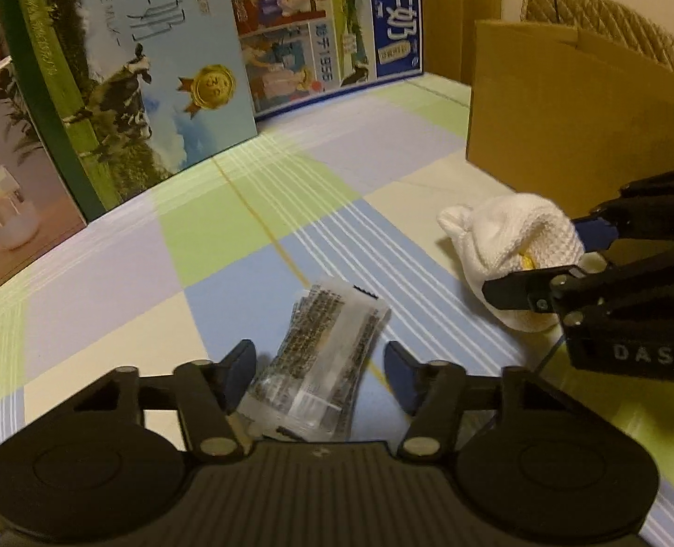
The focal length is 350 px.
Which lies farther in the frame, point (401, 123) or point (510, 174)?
point (401, 123)

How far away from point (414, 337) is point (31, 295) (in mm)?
306

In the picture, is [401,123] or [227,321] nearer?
[227,321]

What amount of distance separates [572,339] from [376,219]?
0.169 m

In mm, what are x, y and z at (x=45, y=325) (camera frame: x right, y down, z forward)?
(-222, 42, 195)

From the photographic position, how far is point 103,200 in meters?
0.271

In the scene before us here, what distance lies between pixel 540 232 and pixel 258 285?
0.161 meters

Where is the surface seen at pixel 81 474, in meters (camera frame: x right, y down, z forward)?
(-0.045, 0.037, 0.042)

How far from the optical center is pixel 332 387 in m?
0.141

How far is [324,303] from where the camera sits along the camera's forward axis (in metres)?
0.168

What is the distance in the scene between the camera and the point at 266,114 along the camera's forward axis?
14.67 inches

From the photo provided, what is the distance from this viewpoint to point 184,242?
24.2 cm

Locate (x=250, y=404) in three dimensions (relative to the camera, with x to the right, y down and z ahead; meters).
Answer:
(-0.035, 0.055, 0.135)

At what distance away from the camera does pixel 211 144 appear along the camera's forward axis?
0.317 m

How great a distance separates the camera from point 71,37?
164 mm

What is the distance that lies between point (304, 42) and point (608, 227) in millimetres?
361

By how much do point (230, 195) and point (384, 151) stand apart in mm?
144

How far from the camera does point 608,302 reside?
8.9 cm

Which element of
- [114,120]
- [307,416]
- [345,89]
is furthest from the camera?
[345,89]

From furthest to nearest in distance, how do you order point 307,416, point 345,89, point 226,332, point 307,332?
point 345,89, point 226,332, point 307,332, point 307,416

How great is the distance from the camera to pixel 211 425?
6.7 cm

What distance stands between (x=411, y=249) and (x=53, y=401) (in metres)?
0.256

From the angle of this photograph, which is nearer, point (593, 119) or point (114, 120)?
point (593, 119)
